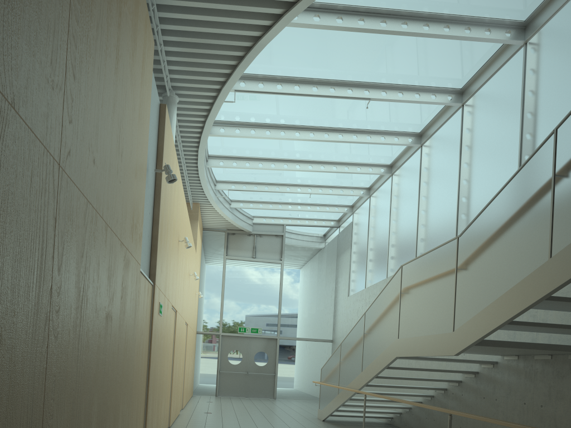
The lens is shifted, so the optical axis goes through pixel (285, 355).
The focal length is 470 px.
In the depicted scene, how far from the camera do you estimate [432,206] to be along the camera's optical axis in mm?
9281

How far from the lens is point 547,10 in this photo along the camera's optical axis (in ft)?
20.2

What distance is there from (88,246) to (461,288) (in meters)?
3.62

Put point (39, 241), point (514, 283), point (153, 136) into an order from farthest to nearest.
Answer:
1. point (153, 136)
2. point (514, 283)
3. point (39, 241)

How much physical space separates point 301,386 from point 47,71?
48.6ft

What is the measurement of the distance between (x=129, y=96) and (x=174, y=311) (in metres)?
4.83

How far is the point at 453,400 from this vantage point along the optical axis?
7960 millimetres

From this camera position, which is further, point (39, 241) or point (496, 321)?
point (496, 321)

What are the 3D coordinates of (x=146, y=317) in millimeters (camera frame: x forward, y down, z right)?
(5083, -412, -1487)

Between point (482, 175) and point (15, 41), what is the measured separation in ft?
24.2

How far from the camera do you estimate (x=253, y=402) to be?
14.4 meters

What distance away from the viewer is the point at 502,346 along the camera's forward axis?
4783 mm

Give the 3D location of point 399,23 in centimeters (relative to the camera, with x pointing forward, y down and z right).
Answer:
(634, -445, 152)

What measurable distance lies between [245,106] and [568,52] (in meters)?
5.20

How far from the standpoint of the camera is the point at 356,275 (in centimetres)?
1431

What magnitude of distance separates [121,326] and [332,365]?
677cm

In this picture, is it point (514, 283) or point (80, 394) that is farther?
point (514, 283)

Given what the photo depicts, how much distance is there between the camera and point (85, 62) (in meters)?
2.38

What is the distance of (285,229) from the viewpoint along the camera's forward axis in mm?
16414

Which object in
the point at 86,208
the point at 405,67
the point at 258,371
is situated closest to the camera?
the point at 86,208

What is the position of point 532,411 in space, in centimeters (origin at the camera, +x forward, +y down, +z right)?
(596, 70, 311)

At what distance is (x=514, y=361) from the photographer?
6.38m
